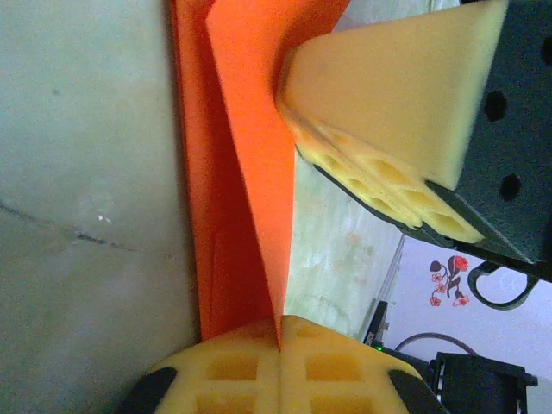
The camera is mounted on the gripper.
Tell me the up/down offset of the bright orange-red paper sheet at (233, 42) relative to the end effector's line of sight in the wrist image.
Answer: Up: 7 centimeters
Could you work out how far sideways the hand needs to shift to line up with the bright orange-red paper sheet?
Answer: Left: 1 centimeter
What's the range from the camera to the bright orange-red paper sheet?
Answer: 6 centimeters
